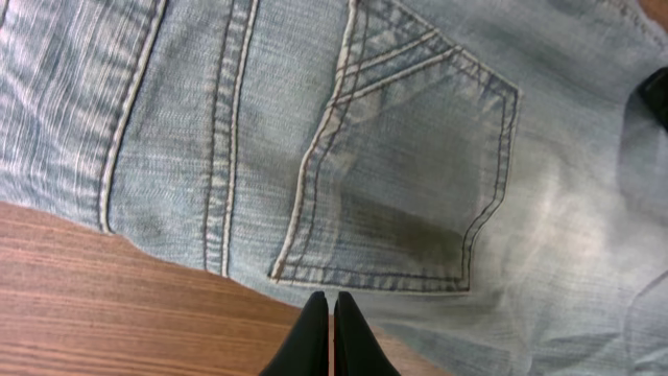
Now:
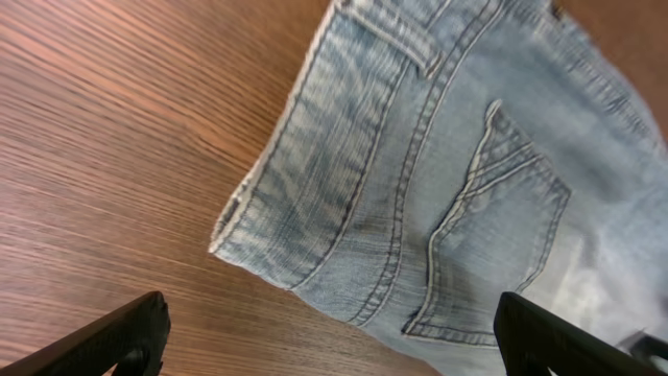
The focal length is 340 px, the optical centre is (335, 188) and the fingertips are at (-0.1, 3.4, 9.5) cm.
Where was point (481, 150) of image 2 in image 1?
[349, 41]
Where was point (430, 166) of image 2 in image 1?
[269, 65]
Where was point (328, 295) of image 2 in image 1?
[145, 233]
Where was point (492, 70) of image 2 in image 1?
out of view
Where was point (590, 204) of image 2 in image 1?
[555, 107]
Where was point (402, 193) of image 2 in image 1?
[226, 100]
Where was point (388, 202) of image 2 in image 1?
[199, 109]
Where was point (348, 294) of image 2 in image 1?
[176, 231]
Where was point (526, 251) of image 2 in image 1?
[471, 175]
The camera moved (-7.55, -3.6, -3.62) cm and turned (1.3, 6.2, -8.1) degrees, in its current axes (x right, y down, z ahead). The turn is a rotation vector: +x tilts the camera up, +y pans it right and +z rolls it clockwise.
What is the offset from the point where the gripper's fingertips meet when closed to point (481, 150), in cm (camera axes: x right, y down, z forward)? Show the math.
In image 1: (349, 41)
Lens distortion: small
Corrected for the turn = (349, 41) rotated by (-1.3, -6.2, 8.1) degrees = (332, 51)
Disparity in x = 332 - 481 = -149 px
Pixels from centre = 332 - 335 = -3 px
Depth = (focal length * move right - pixels from centre * move ahead) / disparity = (340 * (-7.55) - (-3) * (-3.62)) / (-149) = (-2567 - 10.86) / (-149) = -2577.86 / (-149) = 17.3 cm
Right of the camera = (x - centre x) * depth / focal length = (481 - 335) * 17.3 / 340 = 7.4 cm
Down from the camera = (y - centre y) * depth / focal length = (150 - 188) * 17.3 / 340 = -1.9 cm
Offset = (right, down, depth) - fingertips = (7.4, -1.9, 17.3) - (-0.1, 3.4, 9.5) = (7.5, -5.3, 7.8) cm
Would closing now pinch that exact spot? no
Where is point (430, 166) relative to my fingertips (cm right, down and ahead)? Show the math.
In image 1: (269, 65)
Lens distortion: small
Corrected for the turn = (269, 65) rotated by (-1.3, -6.2, 8.1) degrees = (249, 60)
Disparity in x = 249 - 430 = -181 px
Pixels from centre = 249 - 335 = -86 px
Depth = (focal length * move right - pixels from centre * move ahead) / disparity = (340 * (-7.55) - (-86) * (-3.62)) / (-181) = (-2567 - 311.32) / (-181) = -2878.32 / (-181) = 15.9 cm
Right of the camera = (x - centre x) * depth / focal length = (430 - 335) * 15.9 / 340 = 4.4 cm
Down from the camera = (y - centre y) * depth / focal length = (166 - 188) * 15.9 / 340 = -1.0 cm
Offset = (right, down, depth) - fingertips = (4.4, -1.0, 15.9) - (-0.1, 3.4, 9.5) = (4.5, -4.4, 6.4) cm
Would closing now pinch that exact spot? no
